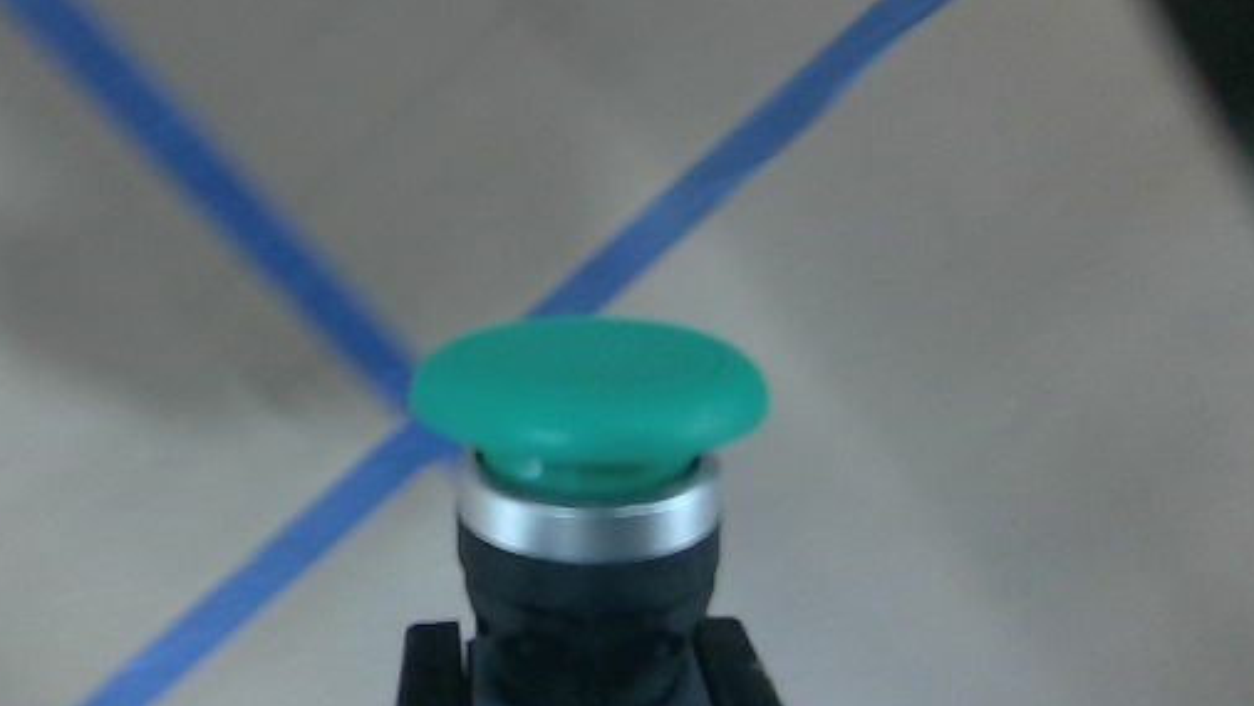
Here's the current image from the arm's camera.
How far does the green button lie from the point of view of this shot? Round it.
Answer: approx. 5 inches
